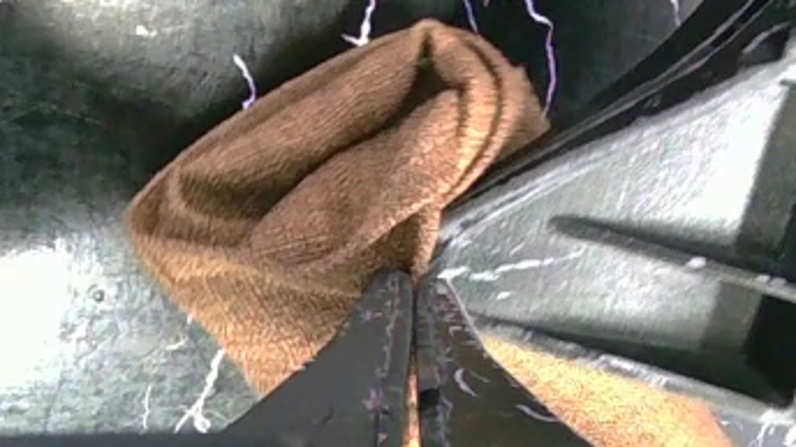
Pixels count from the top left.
Query: Fingertips to the cloth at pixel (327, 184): how far in cm? Leave out the unit.
Result: 2.5
